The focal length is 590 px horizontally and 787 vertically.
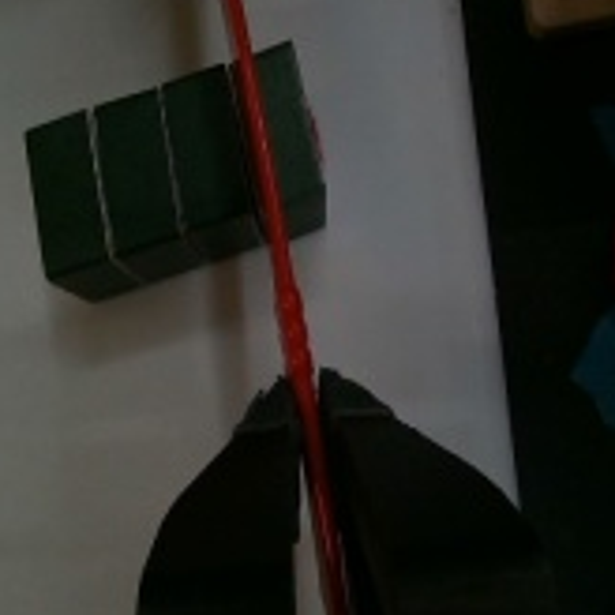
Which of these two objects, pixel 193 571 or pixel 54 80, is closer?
pixel 193 571

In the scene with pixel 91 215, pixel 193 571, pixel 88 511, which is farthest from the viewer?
pixel 88 511

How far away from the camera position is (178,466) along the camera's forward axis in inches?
7.95

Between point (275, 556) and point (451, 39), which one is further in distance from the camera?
point (451, 39)

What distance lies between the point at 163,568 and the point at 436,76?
0.589 ft

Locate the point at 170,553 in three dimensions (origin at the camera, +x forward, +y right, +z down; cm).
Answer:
(7.6, -1.8, 2.4)

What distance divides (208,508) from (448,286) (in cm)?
14.1

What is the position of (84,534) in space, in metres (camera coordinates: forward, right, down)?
(0.200, -0.078, 0.059)

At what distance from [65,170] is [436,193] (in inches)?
4.88

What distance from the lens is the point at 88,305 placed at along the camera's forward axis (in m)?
0.208

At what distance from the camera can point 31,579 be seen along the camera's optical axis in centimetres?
19.8

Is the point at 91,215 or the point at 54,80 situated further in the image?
the point at 54,80

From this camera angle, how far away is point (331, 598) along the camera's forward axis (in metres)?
0.110

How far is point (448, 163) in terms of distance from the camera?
8.37 inches

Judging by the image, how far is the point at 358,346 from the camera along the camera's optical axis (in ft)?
0.675

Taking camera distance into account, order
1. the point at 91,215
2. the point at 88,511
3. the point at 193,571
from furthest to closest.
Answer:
the point at 88,511, the point at 91,215, the point at 193,571

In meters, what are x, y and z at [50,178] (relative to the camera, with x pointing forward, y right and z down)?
(0.173, -0.077, -0.029)

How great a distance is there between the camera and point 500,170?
0.212m

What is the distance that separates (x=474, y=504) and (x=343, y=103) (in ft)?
0.503

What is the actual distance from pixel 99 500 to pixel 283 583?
14.9cm

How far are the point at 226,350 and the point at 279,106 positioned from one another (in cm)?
6.7

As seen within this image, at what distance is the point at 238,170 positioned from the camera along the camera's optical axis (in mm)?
173

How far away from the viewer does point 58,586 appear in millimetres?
198
